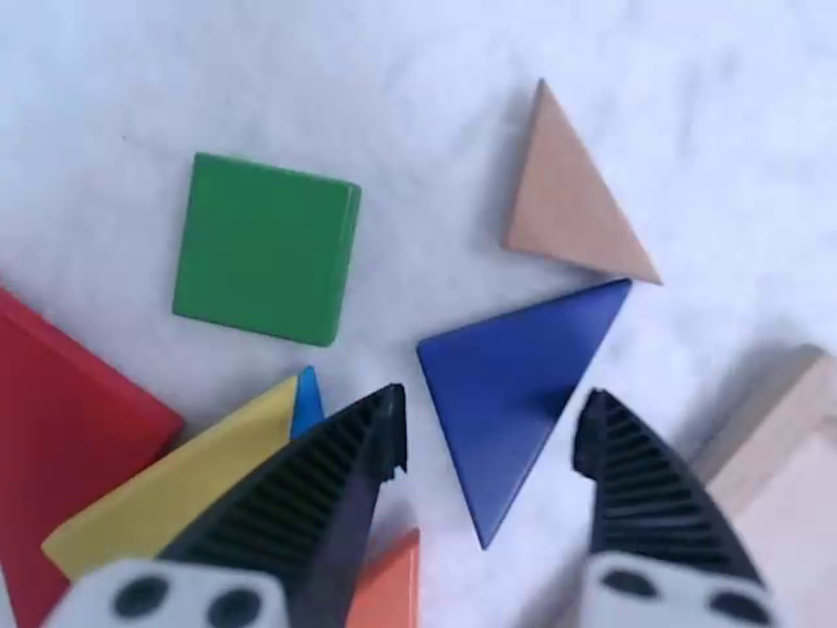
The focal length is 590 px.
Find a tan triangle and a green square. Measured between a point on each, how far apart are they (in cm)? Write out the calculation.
Tan triangle: at (565, 202), depth ≈ 11.9 cm
Green square: at (264, 250), depth ≈ 12.3 cm
Offset in the image plane ≈ 6.3 cm
Depth offset = 12.3 - 11.9 = 0.4 cm
Total distance = sqrt(offset in the image plane^2 + depth offset^2) = sqrt(6.3^2 + 0.4^2) = 6.3 cm
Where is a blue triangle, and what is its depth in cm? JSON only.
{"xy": [517, 368], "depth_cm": 12.9}
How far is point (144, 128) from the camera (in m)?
0.126
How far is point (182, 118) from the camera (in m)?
0.125
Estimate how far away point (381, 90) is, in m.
0.124
